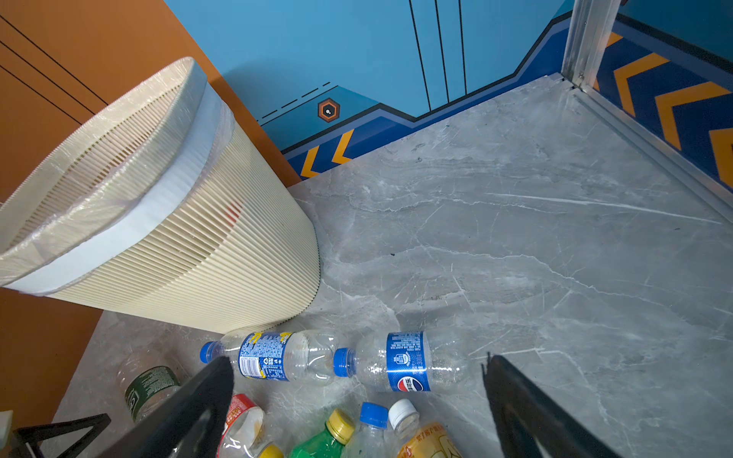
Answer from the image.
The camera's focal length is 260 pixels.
I'm trying to tell which is farther from the camera, point <103, 97> or the bin near <159, 222>.
point <103, 97>

I'm trying to tell which is farther from the camera, point <76, 357> or point <83, 270>.
point <76, 357>

I'm trying to tell which is farther from the camera, the Pepsi bottle near <409, 363> or point <632, 108>.
point <632, 108>

I'm trying to tell which is farther from the camera, point <445, 172> or point <108, 362>.
point <108, 362>

How much distance separates the camera from point <481, 20> in metres?
approximately 0.425 m

Judging from the image, how far is the bin near <159, 222> from point <108, 362> in metres?
approximately 0.545 m

I'd like to know the distance between the Pepsi bottle near <409, 363> and point <445, 172>. I need it in metres.
approximately 0.305 m

Find the real distance, not the image one, between point <481, 20> and point <83, 270>. I need it in metres.
approximately 0.606 m

